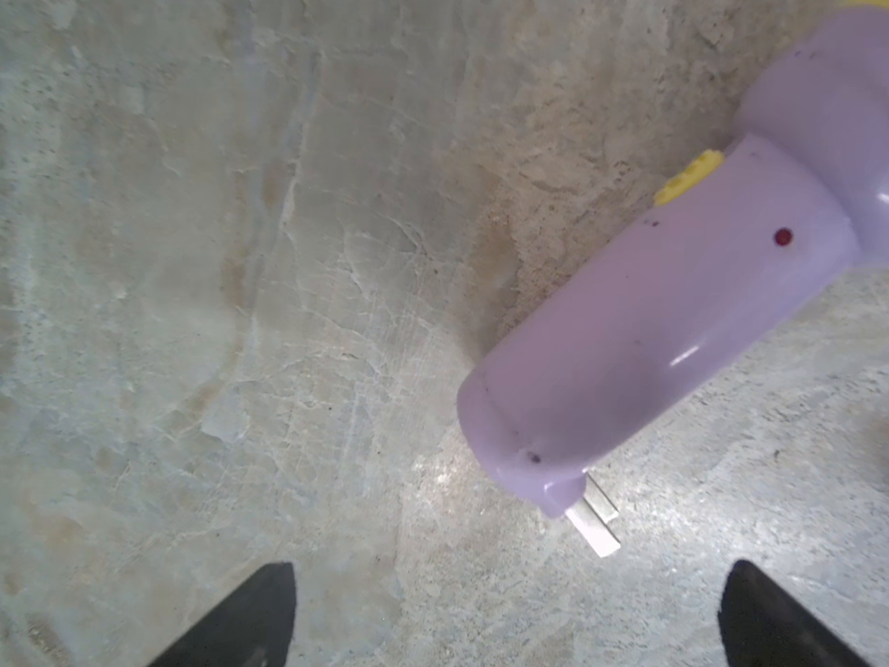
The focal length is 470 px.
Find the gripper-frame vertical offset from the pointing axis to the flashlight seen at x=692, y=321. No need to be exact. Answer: 0.04 m up
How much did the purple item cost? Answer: The photo can't show its price.
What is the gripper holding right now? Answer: The gripper isn't holding anything.
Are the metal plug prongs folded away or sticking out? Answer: The metal prongs are sticking out.
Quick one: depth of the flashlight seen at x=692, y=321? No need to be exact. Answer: 0.10 m
